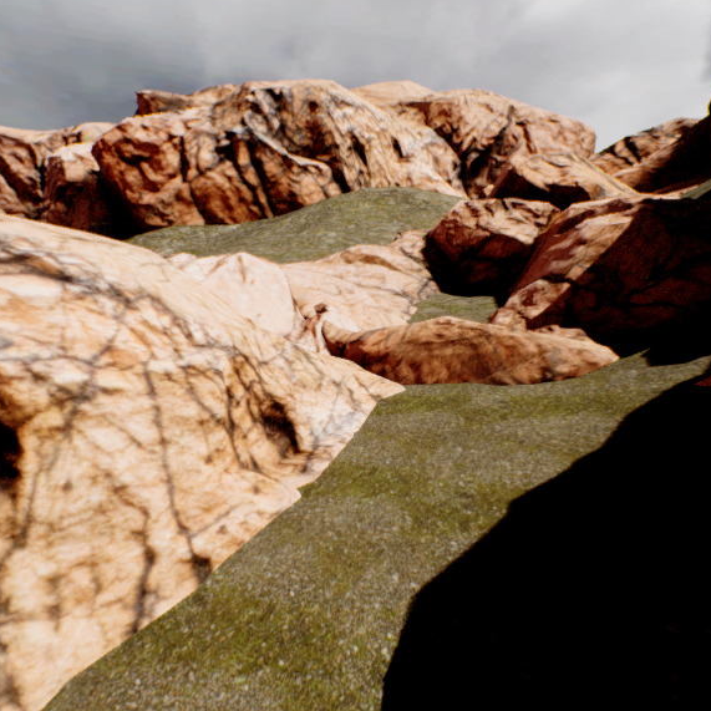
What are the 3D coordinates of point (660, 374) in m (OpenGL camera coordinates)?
(6.19, -0.38, -7.82)

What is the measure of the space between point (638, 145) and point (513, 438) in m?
69.7

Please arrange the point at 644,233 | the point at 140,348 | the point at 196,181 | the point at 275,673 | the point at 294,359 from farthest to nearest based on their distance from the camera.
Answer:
the point at 196,181
the point at 644,233
the point at 294,359
the point at 140,348
the point at 275,673

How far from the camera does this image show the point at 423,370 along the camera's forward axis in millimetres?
10963

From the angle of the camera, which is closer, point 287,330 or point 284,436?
point 284,436

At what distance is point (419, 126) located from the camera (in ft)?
191

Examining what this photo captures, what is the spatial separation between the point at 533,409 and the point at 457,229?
47.9ft

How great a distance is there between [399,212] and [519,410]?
31.4m

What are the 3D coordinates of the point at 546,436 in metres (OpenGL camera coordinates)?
(3.57, -1.52, -7.26)

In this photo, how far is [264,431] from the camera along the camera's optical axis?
27.1 feet

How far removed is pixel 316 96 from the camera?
145 ft

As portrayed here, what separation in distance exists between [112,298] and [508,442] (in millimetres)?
7343

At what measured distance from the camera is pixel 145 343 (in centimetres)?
662

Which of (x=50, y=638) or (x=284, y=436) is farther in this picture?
(x=284, y=436)

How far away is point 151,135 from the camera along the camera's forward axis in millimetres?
42804

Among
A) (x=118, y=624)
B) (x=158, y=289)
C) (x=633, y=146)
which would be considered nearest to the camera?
(x=118, y=624)

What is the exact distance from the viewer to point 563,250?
14.2 m

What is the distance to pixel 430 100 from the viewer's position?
196ft

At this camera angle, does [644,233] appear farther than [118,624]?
Yes

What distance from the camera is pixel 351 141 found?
46144mm

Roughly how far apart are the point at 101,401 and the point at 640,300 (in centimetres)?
1301

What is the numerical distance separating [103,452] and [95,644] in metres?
2.47

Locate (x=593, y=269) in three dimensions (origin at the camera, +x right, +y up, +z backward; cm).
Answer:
(768, 276, -1258)
